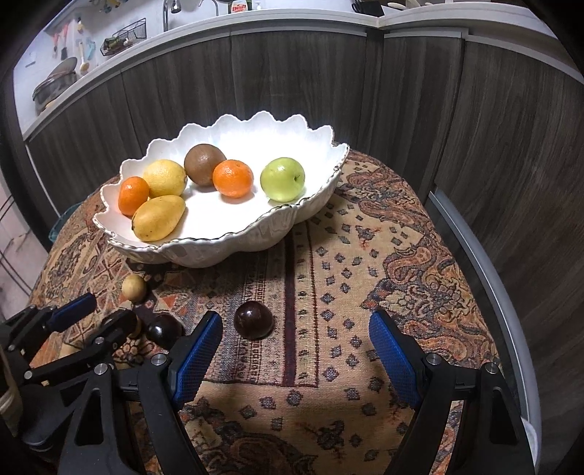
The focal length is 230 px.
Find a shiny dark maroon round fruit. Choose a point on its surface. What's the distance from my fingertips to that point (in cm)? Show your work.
Where the fingertips would meet: pixel (297, 313), depth ~ 12.9 cm
Shiny dark maroon round fruit: pixel (253, 320), depth ~ 14.2 cm
Forward = object depth - fingertip depth = 14.2 - 12.9 = 1.3 cm
Right of the fingertips ~ -2.9 cm
Down from the fingertips ~ 0.9 cm
Distance = sqrt(forward**2 + right**2 + down**2) = sqrt(1.3**2 + (-2.9)**2 + 0.9**2) = 3.3 cm
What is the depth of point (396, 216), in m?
0.239
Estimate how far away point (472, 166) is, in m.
0.265
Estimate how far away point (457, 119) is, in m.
0.267
